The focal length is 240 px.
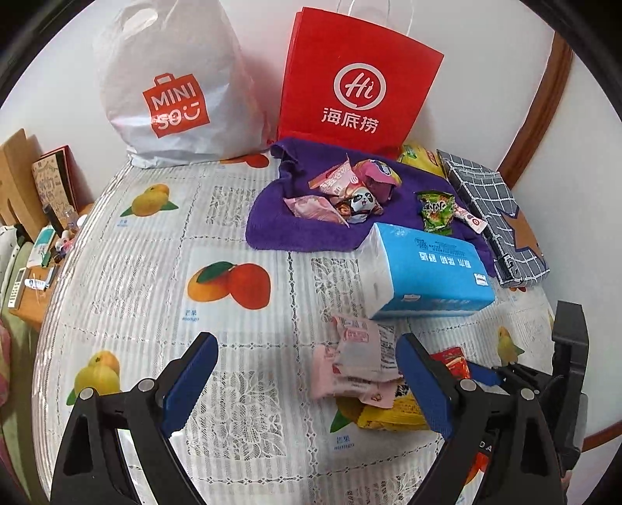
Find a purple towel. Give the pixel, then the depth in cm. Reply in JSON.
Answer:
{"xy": [272, 229], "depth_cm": 24.5}

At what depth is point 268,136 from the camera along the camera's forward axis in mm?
380

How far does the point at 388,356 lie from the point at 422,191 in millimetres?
268

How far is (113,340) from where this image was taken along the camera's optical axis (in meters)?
0.163

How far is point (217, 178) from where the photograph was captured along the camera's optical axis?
1.029ft

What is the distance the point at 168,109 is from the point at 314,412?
0.405m

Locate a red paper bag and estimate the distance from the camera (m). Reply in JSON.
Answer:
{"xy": [357, 78], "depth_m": 0.272}

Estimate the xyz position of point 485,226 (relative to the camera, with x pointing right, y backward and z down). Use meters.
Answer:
(0.301, -0.316, -0.074)

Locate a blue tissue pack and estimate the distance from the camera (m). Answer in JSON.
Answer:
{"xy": [424, 272], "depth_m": 0.206}

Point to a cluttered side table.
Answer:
[40, 302]

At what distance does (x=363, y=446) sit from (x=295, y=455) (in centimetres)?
5.6

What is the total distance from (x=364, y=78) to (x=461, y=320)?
37.5cm

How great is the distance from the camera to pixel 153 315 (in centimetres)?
18.8

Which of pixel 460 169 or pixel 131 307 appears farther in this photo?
pixel 460 169

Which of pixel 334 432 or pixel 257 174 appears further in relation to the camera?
pixel 257 174

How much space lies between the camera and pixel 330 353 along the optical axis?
0.182 metres

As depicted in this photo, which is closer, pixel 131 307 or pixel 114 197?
pixel 131 307

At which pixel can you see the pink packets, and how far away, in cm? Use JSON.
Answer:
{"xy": [361, 356], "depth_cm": 17.8}

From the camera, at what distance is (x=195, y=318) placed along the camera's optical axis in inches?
7.79

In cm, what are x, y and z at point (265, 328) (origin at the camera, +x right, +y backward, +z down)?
(-3.7, -20.8, 5.2)

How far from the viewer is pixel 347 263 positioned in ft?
0.883

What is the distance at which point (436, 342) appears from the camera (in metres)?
0.232

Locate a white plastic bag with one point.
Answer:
(170, 84)
